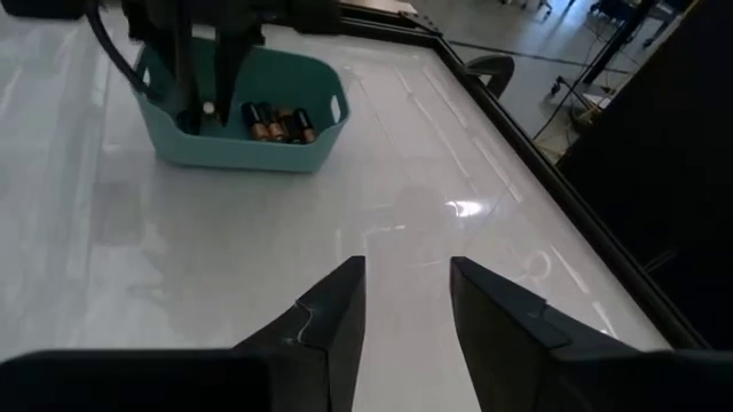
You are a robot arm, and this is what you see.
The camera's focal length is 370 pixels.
Prompt: distance from camera to the surface at (624,290)?
(a) 14 in
(b) 30 in
Response: a

Prompt: If you stretched a string from the surface at (463,49) straight to the surface at (46,115), how long would it be?
(a) 121 in
(b) 211 in
Response: a

Prompt: Checking: how far is the surface at (624,290) from the surface at (585,212)? Round it.
Response: 3 in.

Prompt: With the surface at (659,80) as zero, what's the depth of the surface at (463,49)?
(a) 15 in
(b) 33 in
(c) 70 in
(d) 7 in
Response: c

